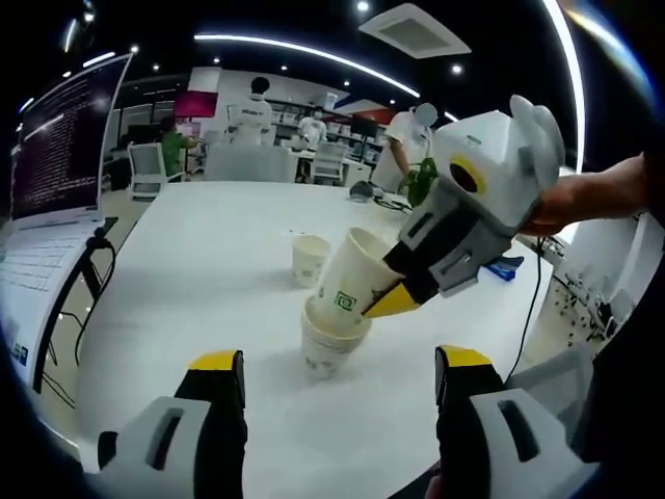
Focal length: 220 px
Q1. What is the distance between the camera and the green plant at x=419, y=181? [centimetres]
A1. approx. 79.7 cm

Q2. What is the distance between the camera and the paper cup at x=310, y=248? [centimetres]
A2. approx. 40.5 cm

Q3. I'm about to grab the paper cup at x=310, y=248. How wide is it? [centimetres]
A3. approx. 5.6 cm

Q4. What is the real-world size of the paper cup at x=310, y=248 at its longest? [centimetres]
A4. approx. 10.1 cm

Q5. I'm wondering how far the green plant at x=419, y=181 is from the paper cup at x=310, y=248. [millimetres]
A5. approx. 605 mm

